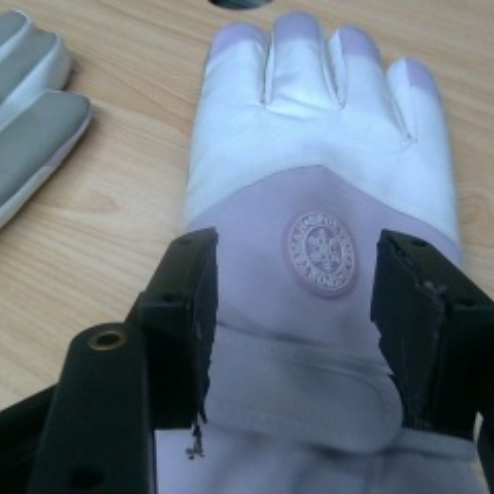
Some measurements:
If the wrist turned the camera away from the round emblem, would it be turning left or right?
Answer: left
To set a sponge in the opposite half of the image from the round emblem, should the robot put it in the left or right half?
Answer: left
